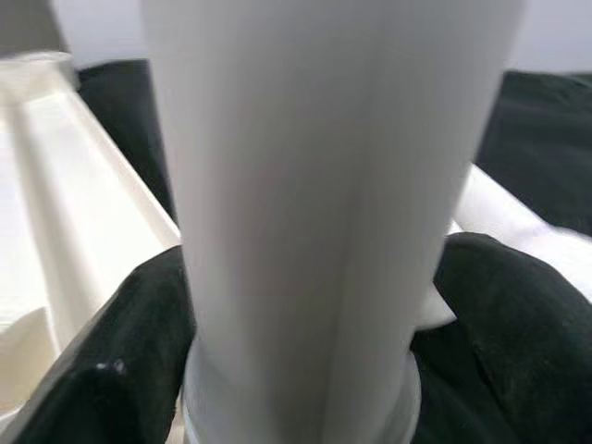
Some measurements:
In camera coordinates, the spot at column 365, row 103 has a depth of 4.5 cm.
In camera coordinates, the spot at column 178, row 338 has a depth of 6.6 cm.
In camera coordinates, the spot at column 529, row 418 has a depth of 6.2 cm.
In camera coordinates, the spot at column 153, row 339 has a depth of 6.1 cm.
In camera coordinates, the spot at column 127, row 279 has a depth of 7.0 cm.
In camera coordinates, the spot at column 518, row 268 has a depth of 7.0 cm.
